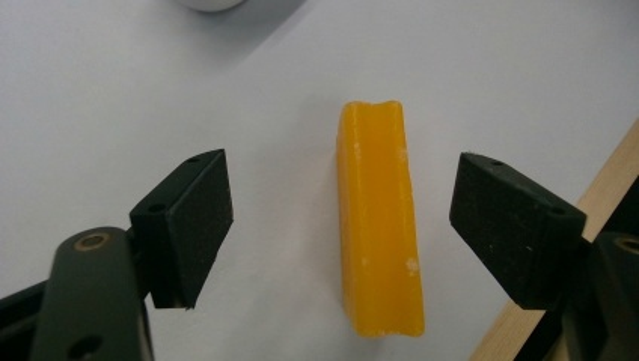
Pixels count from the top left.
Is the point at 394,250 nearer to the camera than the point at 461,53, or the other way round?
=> The point at 394,250
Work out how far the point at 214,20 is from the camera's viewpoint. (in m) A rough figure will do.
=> 0.24 m
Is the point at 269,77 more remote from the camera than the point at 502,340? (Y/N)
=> Y
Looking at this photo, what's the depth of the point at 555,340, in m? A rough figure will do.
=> 0.19 m
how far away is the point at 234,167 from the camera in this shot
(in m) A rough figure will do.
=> 0.22 m
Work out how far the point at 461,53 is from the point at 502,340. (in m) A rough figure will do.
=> 0.20 m
